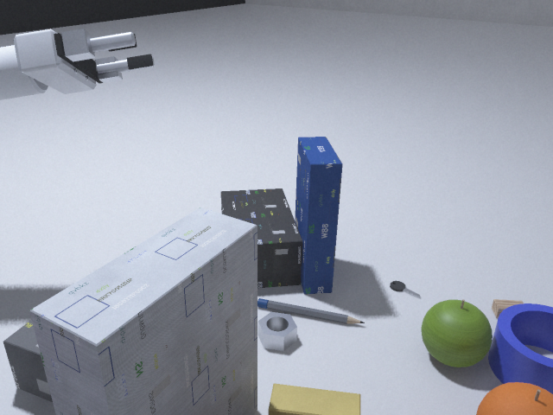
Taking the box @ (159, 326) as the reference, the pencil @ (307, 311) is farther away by 28.6 cm.
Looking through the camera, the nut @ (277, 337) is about 54.2 cm away.
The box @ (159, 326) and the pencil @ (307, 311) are 31.0 cm apart.
